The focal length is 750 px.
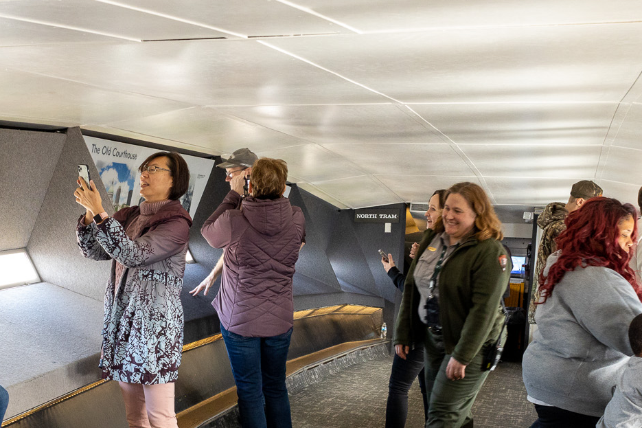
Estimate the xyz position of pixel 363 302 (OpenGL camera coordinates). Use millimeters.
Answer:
(609, -1345, -11452)

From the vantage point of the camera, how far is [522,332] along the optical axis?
8.98 meters

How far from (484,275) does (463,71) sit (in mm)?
1048

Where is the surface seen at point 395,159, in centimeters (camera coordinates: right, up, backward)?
(63, 45, -700)

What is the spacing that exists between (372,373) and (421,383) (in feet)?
10.1

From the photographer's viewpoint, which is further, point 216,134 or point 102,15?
point 216,134

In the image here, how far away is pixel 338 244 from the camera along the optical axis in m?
11.4

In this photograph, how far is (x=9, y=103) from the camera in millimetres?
4086

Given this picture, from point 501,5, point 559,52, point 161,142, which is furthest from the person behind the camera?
point 161,142

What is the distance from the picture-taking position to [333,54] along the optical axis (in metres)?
3.08

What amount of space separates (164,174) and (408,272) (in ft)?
5.28

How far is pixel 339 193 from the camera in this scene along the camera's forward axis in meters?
10.2

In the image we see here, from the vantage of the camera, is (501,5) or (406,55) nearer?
(501,5)

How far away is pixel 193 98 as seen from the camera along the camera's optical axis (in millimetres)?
4323

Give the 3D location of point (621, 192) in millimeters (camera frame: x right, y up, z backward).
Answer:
(3199, 182, -8998)

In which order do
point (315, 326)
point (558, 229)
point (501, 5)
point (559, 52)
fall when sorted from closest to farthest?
point (501, 5)
point (559, 52)
point (558, 229)
point (315, 326)

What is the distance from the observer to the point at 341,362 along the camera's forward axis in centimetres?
821

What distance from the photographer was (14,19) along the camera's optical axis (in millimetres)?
2368

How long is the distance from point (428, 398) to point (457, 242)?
1073mm

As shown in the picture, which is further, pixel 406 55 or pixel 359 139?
pixel 359 139

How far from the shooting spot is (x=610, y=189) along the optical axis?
908 cm

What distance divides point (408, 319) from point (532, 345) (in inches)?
43.4

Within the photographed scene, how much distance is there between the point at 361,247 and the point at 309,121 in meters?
6.40
